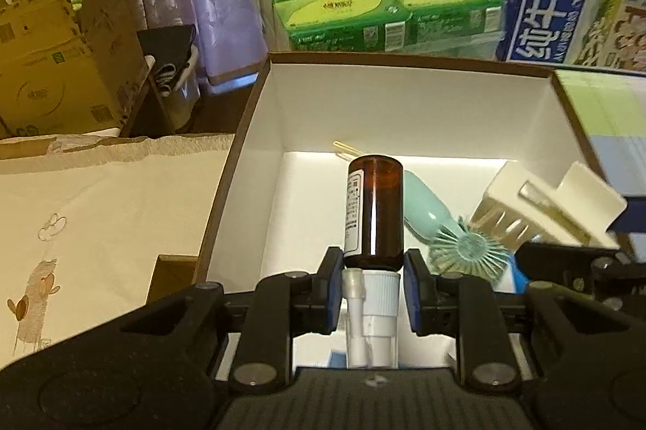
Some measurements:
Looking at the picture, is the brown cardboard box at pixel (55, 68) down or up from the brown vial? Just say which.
up

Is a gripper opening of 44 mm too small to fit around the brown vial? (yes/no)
no

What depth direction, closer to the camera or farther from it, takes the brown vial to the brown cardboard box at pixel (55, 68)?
farther

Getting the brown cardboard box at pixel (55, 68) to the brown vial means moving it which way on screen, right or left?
right

